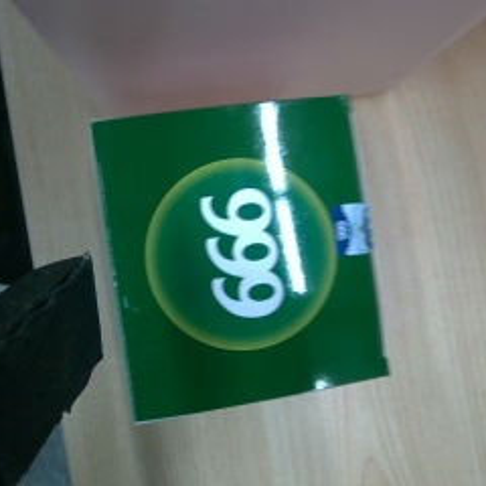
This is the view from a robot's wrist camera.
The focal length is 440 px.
<question>Am I right that the green box seen at (235, 209) is wider than 10 centimetres?</question>
<answer>no</answer>
<question>Judging by the image, how wide do you think the small blue label seen at (349, 213) is in centimeters?</question>
<answer>1.1</answer>
<question>From where this photo was taken, how far away is the green box seen at (235, 209) in centimeters?</question>
<answer>12.6</answer>
<question>Any idea how far the small blue label seen at (349, 213) is from the green box seen at (235, 209) in centimeters?</question>
<answer>3.4</answer>
